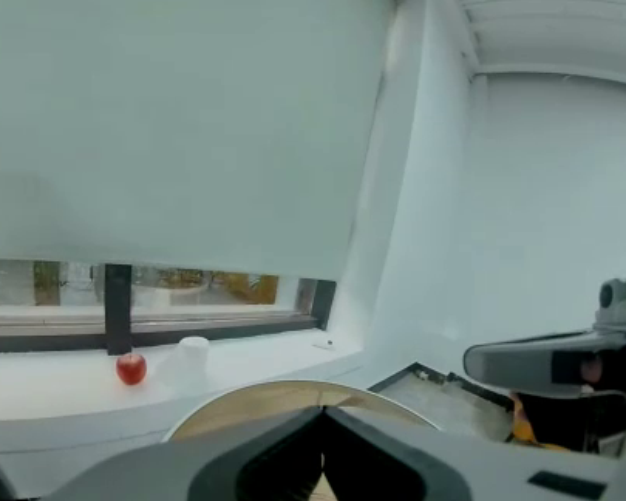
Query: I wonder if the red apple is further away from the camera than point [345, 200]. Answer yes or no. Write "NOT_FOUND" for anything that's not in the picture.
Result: no
